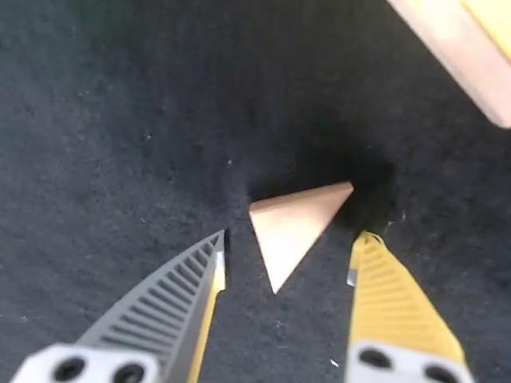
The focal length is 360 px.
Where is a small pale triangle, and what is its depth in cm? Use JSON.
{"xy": [294, 223], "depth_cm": 12.1}
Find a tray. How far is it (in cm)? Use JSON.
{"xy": [459, 48], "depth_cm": 10.0}
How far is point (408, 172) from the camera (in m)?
0.117
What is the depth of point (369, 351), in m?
0.074
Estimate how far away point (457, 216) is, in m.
0.121
